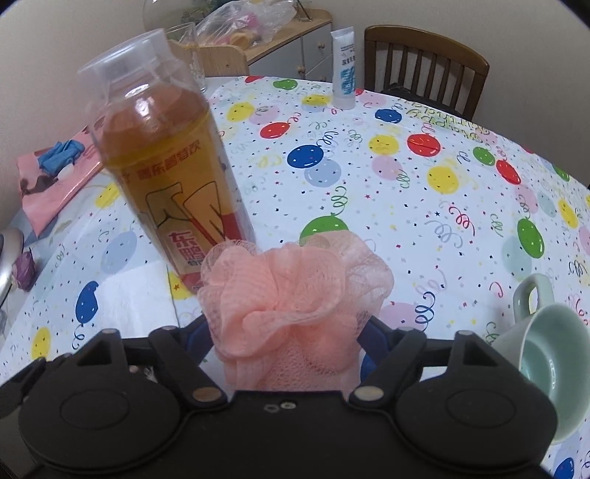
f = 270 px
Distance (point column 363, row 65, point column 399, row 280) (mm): 970
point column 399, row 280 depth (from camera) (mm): 206
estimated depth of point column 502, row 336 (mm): 131
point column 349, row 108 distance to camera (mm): 345
